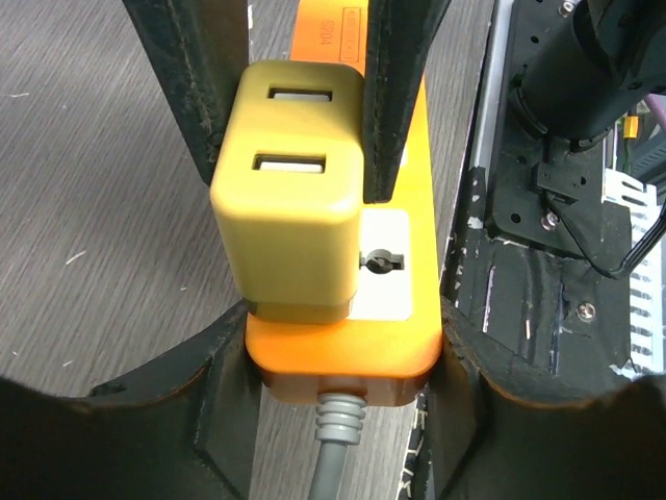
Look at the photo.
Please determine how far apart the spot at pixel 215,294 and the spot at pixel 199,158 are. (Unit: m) 0.141
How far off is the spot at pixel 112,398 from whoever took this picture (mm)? 65
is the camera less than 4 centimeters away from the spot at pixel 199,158 no
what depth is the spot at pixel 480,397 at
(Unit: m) 0.076
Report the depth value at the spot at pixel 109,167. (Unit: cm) 23.1
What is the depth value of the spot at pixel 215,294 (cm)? 21.9
